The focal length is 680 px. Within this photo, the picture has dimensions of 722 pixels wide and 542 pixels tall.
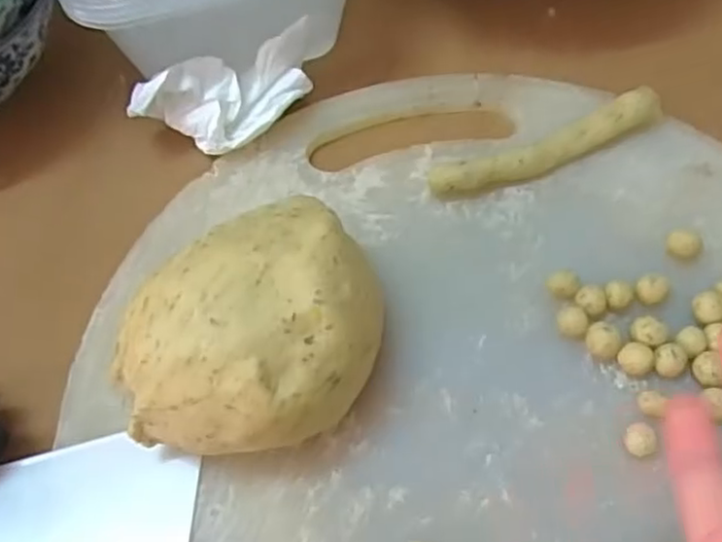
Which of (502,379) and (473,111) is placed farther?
(473,111)

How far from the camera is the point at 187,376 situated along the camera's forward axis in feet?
0.757

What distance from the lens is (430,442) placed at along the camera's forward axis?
272 mm

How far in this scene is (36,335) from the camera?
320 millimetres

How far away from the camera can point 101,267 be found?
0.340 m

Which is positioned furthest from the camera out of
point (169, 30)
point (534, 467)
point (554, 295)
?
point (169, 30)

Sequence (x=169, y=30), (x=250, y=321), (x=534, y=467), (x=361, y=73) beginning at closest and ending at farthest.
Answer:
1. (x=250, y=321)
2. (x=534, y=467)
3. (x=169, y=30)
4. (x=361, y=73)

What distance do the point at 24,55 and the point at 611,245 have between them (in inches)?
11.62

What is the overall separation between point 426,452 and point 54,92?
0.899 ft

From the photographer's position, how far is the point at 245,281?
0.785 feet

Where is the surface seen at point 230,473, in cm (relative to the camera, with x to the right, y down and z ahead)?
(-5.0, 7.8, 27.0)

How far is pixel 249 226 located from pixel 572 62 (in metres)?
0.232

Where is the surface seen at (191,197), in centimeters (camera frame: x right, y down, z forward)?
(-8.2, -3.6, 33.5)

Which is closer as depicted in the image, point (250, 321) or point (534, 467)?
point (250, 321)

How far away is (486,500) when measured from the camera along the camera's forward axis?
0.855 ft

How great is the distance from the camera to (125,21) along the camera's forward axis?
1.044 ft

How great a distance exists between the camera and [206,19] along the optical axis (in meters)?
0.332

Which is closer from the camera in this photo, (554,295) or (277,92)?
(554,295)

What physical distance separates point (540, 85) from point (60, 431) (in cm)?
28.2

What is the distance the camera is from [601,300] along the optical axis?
0.940ft

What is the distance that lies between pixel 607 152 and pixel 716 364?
0.392 ft

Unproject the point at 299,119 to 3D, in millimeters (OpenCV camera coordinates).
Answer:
(-32, -79, 356)

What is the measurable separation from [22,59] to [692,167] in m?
0.333
